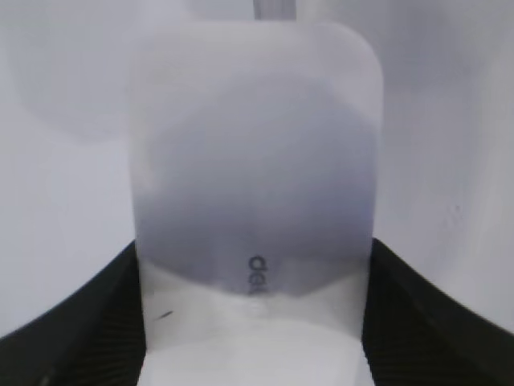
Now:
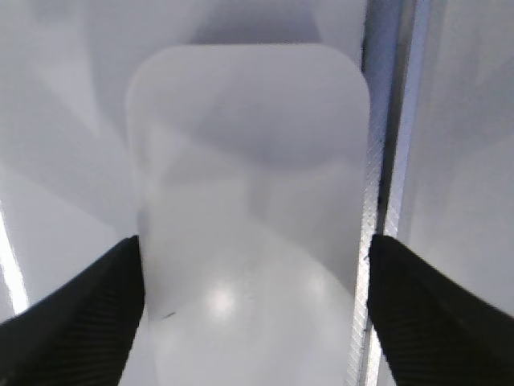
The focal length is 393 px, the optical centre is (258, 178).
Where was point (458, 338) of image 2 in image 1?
on the gripper
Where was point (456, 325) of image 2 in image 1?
on the gripper
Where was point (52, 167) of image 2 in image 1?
[101, 226]
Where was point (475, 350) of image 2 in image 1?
on the gripper
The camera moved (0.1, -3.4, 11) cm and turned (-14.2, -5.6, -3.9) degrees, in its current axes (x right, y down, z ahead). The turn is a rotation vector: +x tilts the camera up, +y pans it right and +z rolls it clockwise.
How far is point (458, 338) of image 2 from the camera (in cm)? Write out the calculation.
In image 1: it moves with the camera, so can't triangulate
Depth ≈ 7.4 cm
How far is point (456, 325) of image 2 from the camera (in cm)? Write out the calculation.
In image 1: it moves with the camera, so can't triangulate
Depth ≈ 7.5 cm
